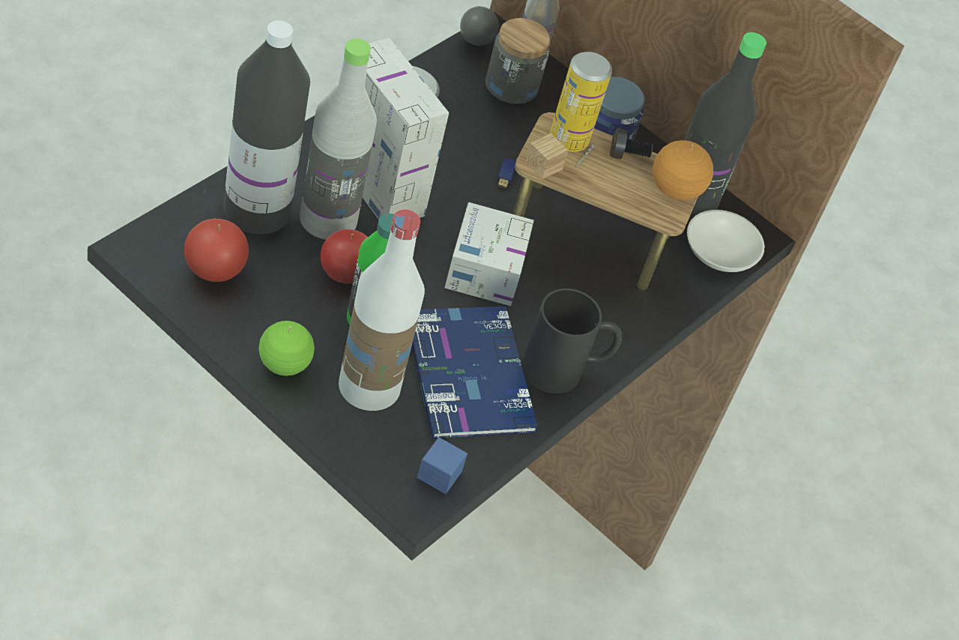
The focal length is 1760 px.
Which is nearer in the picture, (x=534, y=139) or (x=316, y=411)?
(x=316, y=411)

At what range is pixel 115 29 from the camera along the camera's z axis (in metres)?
3.71

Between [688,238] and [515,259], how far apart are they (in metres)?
0.27

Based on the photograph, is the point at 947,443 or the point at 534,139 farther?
the point at 947,443

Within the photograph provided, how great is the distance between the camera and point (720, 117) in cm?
227.8

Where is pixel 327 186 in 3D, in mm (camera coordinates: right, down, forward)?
(-190, -167, 2205)

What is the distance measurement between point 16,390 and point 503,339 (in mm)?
1222

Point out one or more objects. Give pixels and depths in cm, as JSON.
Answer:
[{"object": "box", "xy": [401, 133], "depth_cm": 218.5}, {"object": "bottle", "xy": [726, 120], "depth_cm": 227.7}]

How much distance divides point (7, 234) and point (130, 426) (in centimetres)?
49.5

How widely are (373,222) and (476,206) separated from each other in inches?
5.59

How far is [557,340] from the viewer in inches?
83.09

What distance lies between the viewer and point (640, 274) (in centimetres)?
234.1

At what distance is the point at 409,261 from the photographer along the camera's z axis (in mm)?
1950

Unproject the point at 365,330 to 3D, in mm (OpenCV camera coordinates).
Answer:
(-130, 12, 2011)

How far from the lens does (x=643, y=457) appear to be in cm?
293.1

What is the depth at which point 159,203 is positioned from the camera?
11.247 feet

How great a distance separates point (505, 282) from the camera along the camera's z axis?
7.322 ft

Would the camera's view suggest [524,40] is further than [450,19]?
No
